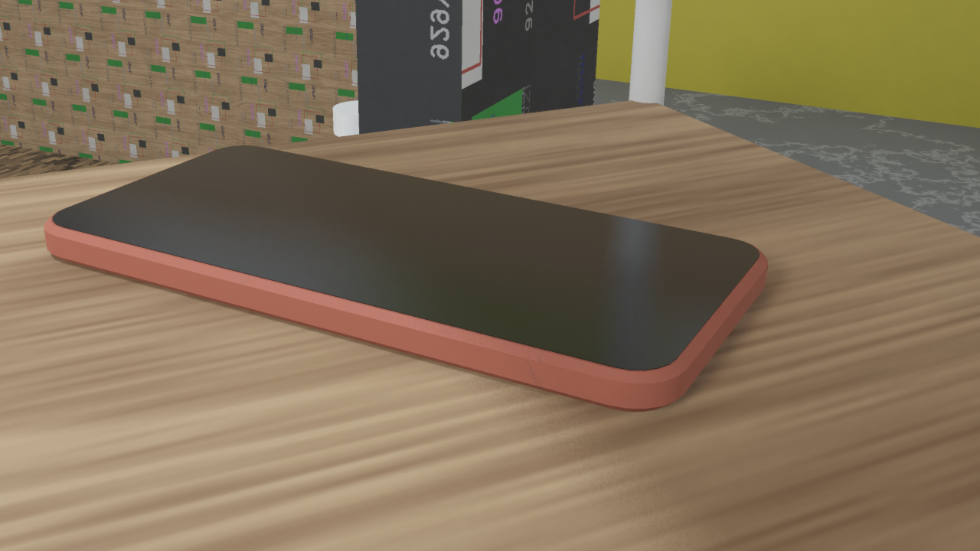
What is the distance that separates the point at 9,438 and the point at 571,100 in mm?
499

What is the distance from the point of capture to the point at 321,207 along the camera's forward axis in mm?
269

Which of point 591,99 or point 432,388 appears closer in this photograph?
point 432,388

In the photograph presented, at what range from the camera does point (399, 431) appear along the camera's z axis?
0.636 feet

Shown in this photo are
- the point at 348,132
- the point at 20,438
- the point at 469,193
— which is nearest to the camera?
the point at 20,438

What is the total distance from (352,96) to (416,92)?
9.866ft

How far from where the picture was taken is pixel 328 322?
0.225m

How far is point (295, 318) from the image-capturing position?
0.229m

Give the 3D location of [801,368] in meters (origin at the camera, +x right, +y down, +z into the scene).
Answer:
(0.060, 0.018, 0.218)

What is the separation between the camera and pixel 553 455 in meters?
0.188

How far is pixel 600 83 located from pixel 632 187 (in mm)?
1015

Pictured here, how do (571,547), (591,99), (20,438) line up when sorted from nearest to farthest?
1. (571,547)
2. (20,438)
3. (591,99)

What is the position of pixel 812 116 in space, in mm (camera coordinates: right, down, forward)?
(337, -166, 1190)

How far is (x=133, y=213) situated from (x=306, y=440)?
0.325ft

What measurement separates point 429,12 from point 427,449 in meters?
0.351

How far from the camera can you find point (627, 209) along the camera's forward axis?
0.972 feet

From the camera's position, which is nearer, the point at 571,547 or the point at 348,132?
the point at 571,547

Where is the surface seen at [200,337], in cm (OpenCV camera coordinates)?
(-5.7, 1.2, 22.5)

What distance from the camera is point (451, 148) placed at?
0.342 metres

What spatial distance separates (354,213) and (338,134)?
337 mm

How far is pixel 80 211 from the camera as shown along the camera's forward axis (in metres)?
0.264

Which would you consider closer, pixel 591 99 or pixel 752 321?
pixel 752 321

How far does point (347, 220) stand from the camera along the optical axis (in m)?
0.262
